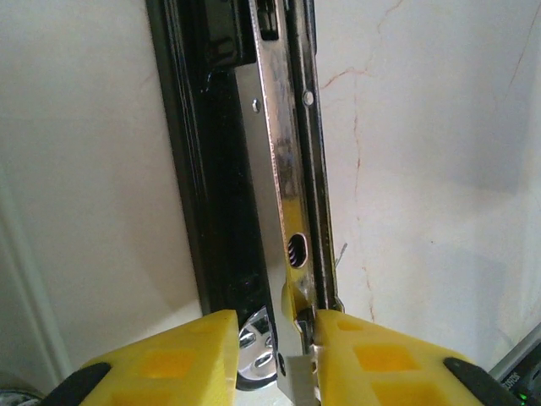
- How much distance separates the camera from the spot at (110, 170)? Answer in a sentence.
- I'd estimate 8.2 centimetres.
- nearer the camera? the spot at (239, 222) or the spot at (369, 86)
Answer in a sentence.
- That's the spot at (239, 222).
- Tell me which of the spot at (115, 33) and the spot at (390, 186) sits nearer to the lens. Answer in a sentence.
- The spot at (115, 33) is nearer the lens.
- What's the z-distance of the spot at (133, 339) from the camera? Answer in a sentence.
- I'd say 9.5 centimetres.
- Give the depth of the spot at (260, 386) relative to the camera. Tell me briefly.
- Roughly 11.4 centimetres from the viewpoint.
